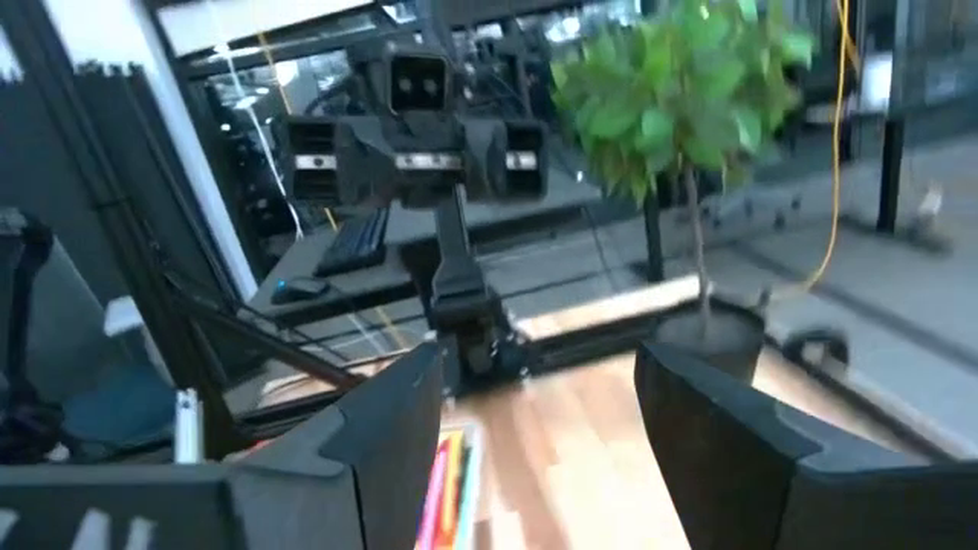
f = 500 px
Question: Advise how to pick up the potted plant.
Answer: Grip the pot, not the leaves.

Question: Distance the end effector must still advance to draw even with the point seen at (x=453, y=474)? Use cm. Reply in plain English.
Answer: Still 30.4 centimetres.

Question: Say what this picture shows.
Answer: A gripper's two dark jaws reach over a wooden tabletop with a potted plant, a black camera-like device on a stand and a container of colorful items.

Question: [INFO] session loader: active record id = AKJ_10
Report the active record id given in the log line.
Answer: The active record id is AKJ_10.

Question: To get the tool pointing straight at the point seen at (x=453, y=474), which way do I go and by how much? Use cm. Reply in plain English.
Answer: 5.8 centimetres to the left and 31.0 centimetres down in the end effector's frame.

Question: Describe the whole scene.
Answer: The view is slightly blurred and looks past two dark gripper jaws onto a light wooden surface. A leafy green plant in a dark pot and a black multi-part device on a post stand near the far edge. Behind them are a desk with a keyboard and mouse, a grey floor and a hanging yellow cable.

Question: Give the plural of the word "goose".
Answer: Geese

